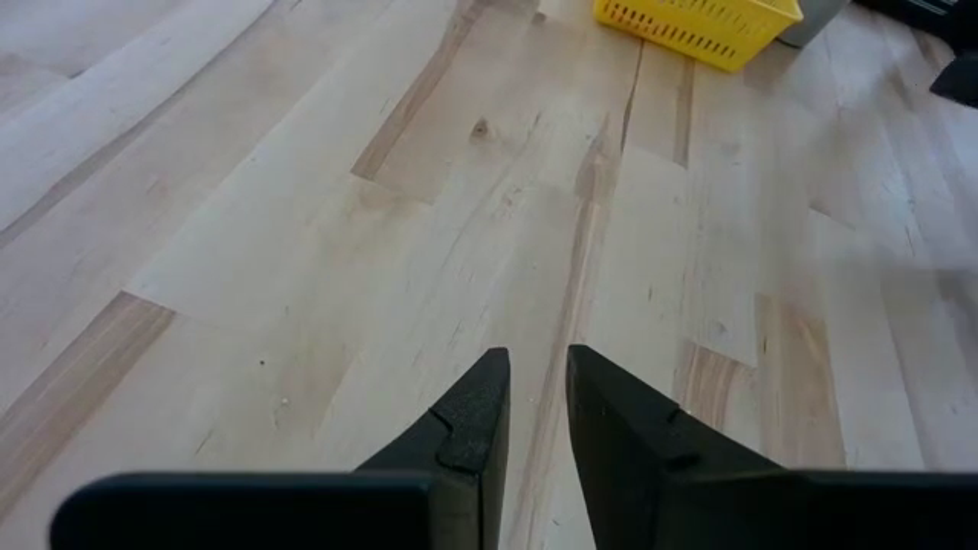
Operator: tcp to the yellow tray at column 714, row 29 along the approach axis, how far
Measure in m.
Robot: 0.32
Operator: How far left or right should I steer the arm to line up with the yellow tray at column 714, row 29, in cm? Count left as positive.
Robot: -16
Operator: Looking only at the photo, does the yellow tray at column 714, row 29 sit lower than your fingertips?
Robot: no
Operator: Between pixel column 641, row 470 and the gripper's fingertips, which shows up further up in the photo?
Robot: the gripper's fingertips
